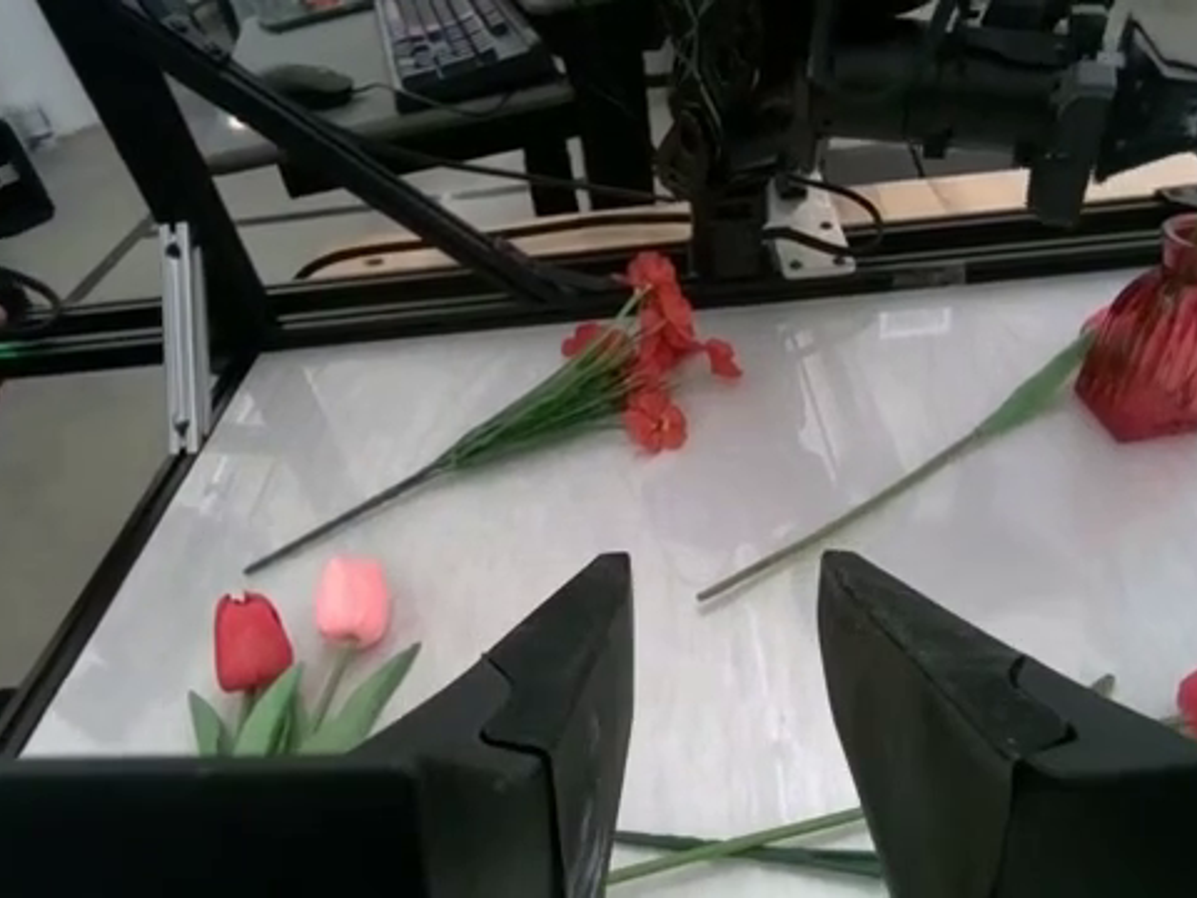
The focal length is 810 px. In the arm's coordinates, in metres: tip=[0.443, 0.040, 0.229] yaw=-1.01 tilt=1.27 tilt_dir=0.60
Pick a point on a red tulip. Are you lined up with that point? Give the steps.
Red tulip: pixel (250, 634)
Going straight down, the gripper lands: below the image
Gap right in the image ≈ -0.215 m
Gap up in the image ≈ 0.160 m
Image right, in the arm's axes = (cos(yaw), sin(yaw)) = (cos(-1.01), sin(-1.01)) = (0.532, -0.847)
Image up, in the arm's axes = (-sin(yaw), cos(yaw)) = (0.847, 0.532)
Move = gap right × image right + gap up × image up = -0.215 × (0.532, -0.847) + 0.160 × (0.847, 0.532) = (0.021, 0.267) m
Goal = tip + move = (0.443, 0.040) + (0.021, 0.267) = (0.464, 0.307) m
Length of the move = √(0.021² + 0.267²) = 0.268 m
Lined up (within 0.02 m)? 0.268 ≥ 0.02, so no
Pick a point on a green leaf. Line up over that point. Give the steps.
Green leaf: pixel (260, 727)
Going straight down, the gripper lands: below the image
Gap right in the image ≈ -0.201 m
Gap up in the image ≈ 0.120 m
Image right, in the arm's axes = (cos(yaw), sin(yaw)) = (cos(-1.01), sin(-1.01)) = (0.532, -0.847)
Image up, in the arm's axes = (-sin(yaw), cos(yaw)) = (0.847, 0.532)
Move = gap right × image right + gap up × image up = -0.201 × (0.532, -0.847) + 0.120 × (0.847, 0.532) = (-0.005, 0.234) m
Goal = tip + move = (0.443, 0.040) + (-0.005, 0.234) = (0.438, 0.274) m
Length of the move = √((-0.005)² + 0.234²) = 0.234 m
Lined up before the move (within 0.02 m)? 0.234 ≥ 0.02, so no
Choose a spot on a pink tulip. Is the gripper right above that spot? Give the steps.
Pink tulip: pixel (350, 599)
Going straight down, the gripper lands: below the image
Gap right in the image ≈ -0.177 m
Gap up in the image ≈ 0.182 m
Image right, in the arm's axes = (cos(yaw), sin(yaw)) = (cos(-1.01), sin(-1.01)) = (0.532, -0.847)
Image up, in the arm's axes = (-sin(yaw), cos(yaw)) = (0.847, 0.532)
Move = gap right × image right + gap up × image up = -0.177 × (0.532, -0.847) + 0.182 × (0.847, 0.532) = (0.060, 0.247) m
Goal = tip + move = (0.443, 0.040) + (0.060, 0.247) = (0.503, 0.287) m
Length of the move = √(0.060² + 0.247²) = 0.254 m
Lined up (within 0.02 m)? 0.254 ≥ 0.02, so no
